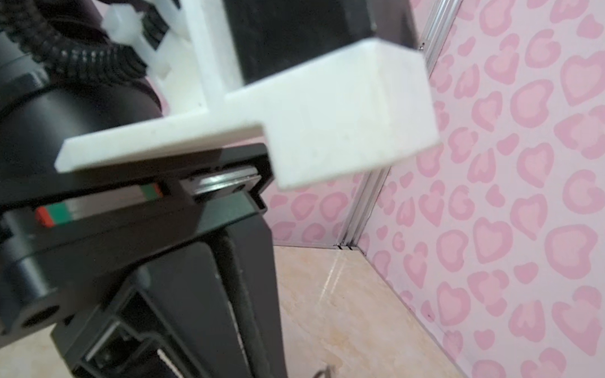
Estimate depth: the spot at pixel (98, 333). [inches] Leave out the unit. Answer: 4.4
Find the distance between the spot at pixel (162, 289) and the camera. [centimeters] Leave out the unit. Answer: 10.0
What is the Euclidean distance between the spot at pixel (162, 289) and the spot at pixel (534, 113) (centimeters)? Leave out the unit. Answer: 63.7
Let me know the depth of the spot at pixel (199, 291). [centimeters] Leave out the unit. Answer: 10.7
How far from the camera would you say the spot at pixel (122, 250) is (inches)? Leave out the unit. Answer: 3.8
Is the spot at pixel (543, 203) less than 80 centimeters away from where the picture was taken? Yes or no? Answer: Yes
